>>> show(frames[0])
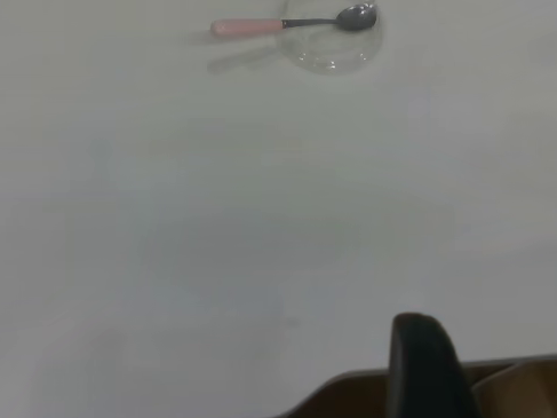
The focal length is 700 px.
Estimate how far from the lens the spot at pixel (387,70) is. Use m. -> 0.561 m from the camera.
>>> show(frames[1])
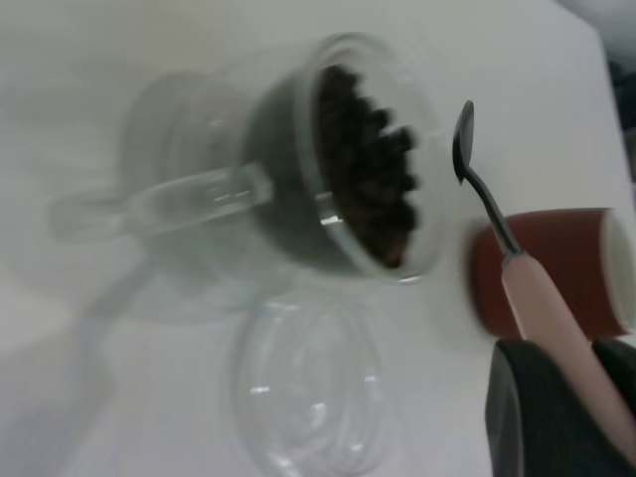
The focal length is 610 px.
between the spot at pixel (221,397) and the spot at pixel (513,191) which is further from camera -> The spot at pixel (513,191) is further away.
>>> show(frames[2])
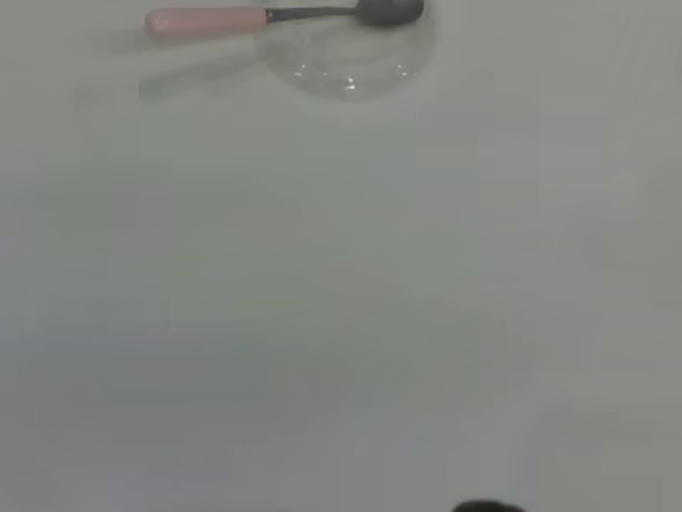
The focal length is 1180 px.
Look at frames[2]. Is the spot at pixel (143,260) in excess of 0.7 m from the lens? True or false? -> false
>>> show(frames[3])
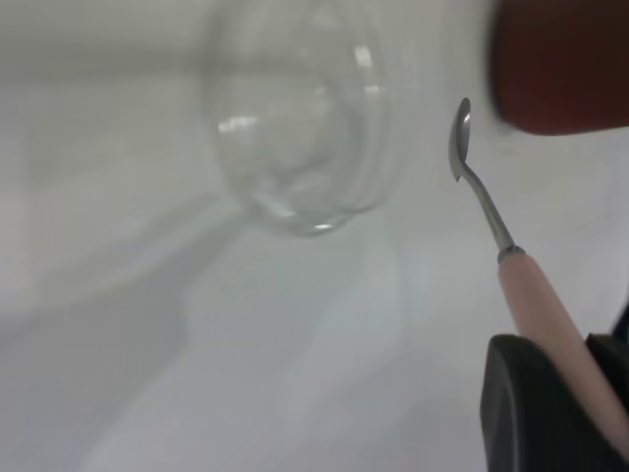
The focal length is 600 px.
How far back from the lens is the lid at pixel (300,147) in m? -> It's roughly 0.218 m from the lens.
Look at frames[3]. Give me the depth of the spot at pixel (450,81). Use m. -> About 0.312 m.
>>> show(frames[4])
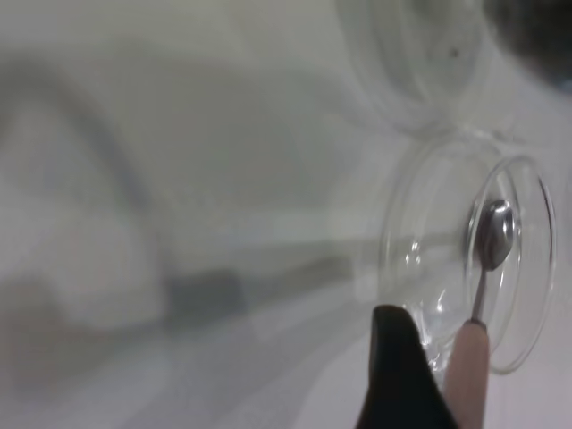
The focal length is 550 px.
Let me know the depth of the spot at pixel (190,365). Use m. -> The spot at pixel (190,365) sits about 0.128 m away.
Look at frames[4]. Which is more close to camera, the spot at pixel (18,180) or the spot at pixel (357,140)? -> That's the spot at pixel (18,180).
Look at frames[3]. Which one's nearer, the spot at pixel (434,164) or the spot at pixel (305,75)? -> the spot at pixel (305,75)
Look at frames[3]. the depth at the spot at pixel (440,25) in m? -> 0.298 m from the camera.
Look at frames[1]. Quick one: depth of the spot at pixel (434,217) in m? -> I'd say 0.394 m.
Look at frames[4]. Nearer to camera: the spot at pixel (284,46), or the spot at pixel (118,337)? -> The spot at pixel (118,337) is closer to the camera.
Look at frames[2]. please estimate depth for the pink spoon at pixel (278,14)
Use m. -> I'd estimate 0.581 m.
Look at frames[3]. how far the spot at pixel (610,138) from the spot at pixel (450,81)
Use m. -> Just about 0.388 m.
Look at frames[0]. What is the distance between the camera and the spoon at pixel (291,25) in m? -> It's about 0.570 m away.
